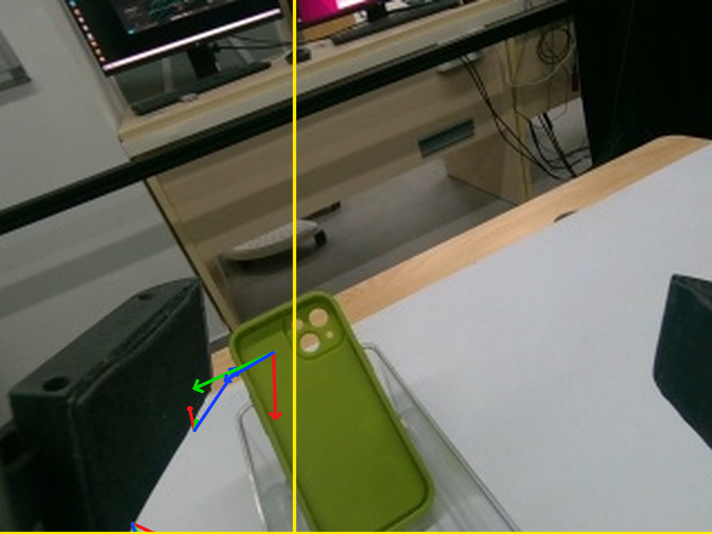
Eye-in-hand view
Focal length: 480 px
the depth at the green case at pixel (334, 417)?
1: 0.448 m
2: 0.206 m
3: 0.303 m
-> 3: 0.303 m
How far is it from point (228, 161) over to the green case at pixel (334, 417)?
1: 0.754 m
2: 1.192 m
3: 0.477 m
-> 2: 1.192 m
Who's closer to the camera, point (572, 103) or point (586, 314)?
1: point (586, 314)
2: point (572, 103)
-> 1: point (586, 314)
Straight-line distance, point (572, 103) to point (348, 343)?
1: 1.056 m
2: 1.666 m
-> 2: 1.666 m
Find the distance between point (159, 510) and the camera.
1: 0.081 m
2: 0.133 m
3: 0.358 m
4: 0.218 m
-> 3: 0.358 m
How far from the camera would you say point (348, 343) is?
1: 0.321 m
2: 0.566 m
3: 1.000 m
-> 1: 0.321 m
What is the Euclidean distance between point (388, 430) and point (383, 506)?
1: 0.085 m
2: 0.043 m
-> 2: 0.043 m
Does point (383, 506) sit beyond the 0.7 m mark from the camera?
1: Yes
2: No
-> 2: No
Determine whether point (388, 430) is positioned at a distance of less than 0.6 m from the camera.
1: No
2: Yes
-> 2: Yes
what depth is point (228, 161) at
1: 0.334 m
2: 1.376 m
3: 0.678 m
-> 2: 1.376 m
